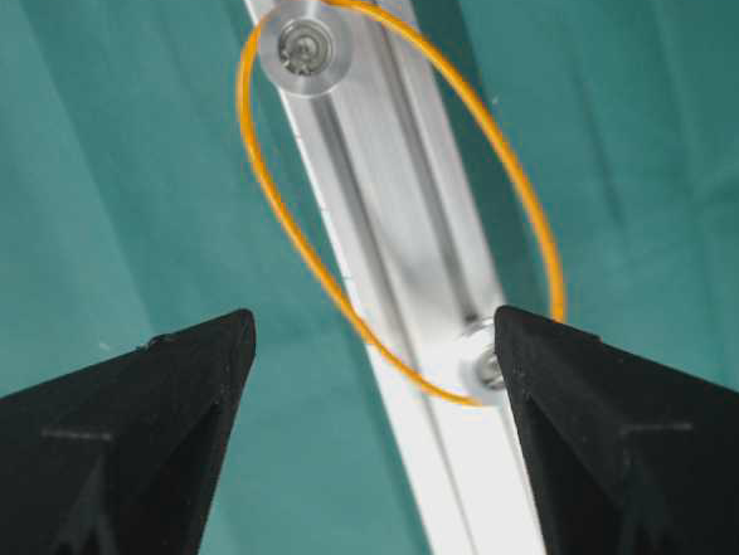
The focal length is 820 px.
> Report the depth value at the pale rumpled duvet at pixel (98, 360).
No pale rumpled duvet in this image.
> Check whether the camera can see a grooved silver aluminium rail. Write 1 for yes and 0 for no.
1
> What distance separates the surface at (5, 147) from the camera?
33.2 cm.
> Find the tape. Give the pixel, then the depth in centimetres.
Tape not found.
